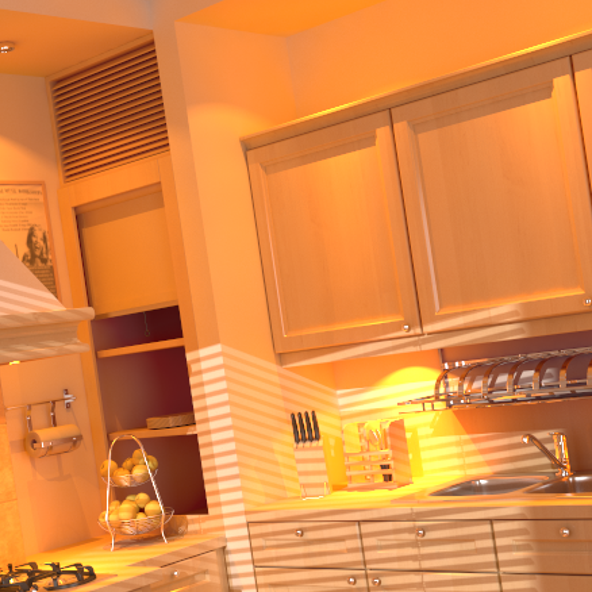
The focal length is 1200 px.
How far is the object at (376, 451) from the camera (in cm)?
409.5
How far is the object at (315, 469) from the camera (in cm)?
408.9
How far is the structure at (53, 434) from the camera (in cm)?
424.2
